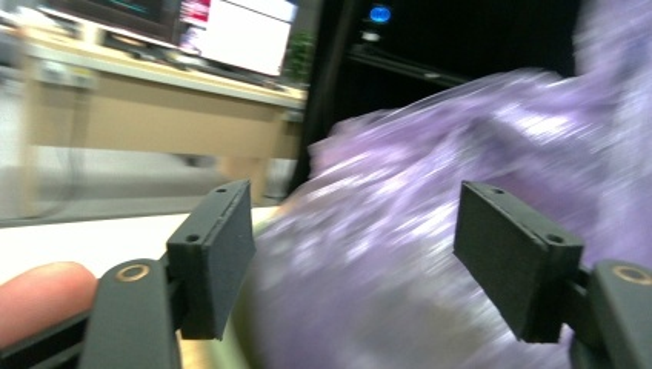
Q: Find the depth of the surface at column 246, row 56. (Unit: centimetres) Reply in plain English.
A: In this image, the depth of the surface at column 246, row 56 is roughly 206 cm.
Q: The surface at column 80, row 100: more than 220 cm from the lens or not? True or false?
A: False.
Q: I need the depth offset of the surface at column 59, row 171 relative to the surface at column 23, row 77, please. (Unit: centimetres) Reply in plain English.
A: The distance from the camera to the surface at column 59, row 171 minus the distance to the surface at column 23, row 77 comes out to 31 cm.
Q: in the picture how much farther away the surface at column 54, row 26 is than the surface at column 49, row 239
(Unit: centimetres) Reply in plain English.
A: With the surface at column 49, row 239 set to zero depth, the surface at column 54, row 26 sits at 104 cm.
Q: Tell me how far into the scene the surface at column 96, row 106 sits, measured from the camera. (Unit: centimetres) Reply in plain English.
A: The camera is separated from the surface at column 96, row 106 by 137 cm.
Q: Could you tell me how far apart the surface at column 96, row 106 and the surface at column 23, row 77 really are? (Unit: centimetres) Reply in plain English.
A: The distance from the surface at column 96, row 106 to the surface at column 23, row 77 is 23 cm.
